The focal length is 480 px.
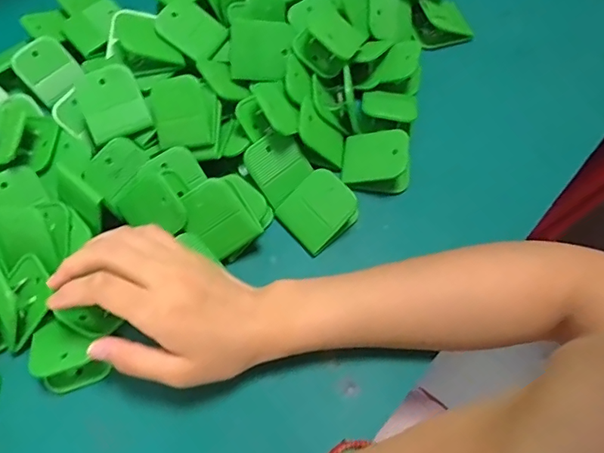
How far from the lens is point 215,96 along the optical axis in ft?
1.250

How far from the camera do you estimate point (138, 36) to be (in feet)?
1.265

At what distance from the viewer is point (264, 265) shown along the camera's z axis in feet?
1.237

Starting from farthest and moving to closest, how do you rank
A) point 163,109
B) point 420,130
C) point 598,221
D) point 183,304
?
point 598,221, point 420,130, point 163,109, point 183,304

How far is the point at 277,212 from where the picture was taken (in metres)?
0.385

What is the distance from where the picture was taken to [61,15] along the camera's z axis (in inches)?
17.40

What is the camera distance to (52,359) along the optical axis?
0.311 meters

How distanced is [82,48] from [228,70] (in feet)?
0.474

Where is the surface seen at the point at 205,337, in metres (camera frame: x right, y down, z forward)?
(-0.058, 0.066, 0.289)

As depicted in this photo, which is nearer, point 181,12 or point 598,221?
point 181,12

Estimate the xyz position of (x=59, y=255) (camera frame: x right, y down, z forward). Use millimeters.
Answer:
(-174, 21, 340)

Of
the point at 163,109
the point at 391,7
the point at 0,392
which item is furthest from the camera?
the point at 391,7

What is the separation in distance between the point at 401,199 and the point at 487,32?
1.405ft

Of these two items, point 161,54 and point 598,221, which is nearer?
point 161,54

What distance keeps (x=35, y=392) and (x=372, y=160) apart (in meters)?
0.299

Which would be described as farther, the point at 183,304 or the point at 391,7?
the point at 391,7

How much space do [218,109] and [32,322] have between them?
0.676 feet

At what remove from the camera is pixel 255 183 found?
379 millimetres

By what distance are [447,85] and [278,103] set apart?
52.3 centimetres

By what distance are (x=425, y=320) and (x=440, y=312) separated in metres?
0.010

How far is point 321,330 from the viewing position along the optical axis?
0.314 meters

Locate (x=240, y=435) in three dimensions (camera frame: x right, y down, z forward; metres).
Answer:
(-0.041, 0.137, 0.325)

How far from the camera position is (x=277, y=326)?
31.2 cm
